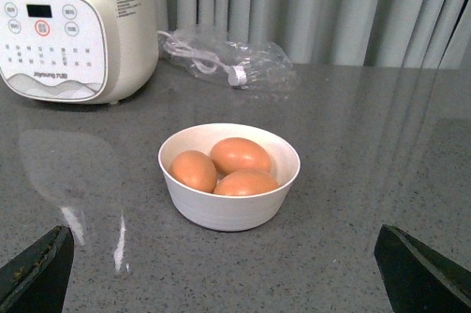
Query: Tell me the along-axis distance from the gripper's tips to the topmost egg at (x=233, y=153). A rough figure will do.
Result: 21 centimetres
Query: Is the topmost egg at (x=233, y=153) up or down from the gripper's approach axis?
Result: down
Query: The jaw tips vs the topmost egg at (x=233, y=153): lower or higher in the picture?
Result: lower
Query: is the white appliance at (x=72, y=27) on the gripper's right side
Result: no
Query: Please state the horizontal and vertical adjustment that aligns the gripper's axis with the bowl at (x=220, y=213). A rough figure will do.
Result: right by 2 centimetres, down by 11 centimetres
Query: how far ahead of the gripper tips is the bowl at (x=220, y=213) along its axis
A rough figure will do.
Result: 15 centimetres
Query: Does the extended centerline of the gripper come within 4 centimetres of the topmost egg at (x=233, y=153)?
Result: no
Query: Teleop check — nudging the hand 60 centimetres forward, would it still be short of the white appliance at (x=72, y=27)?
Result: no
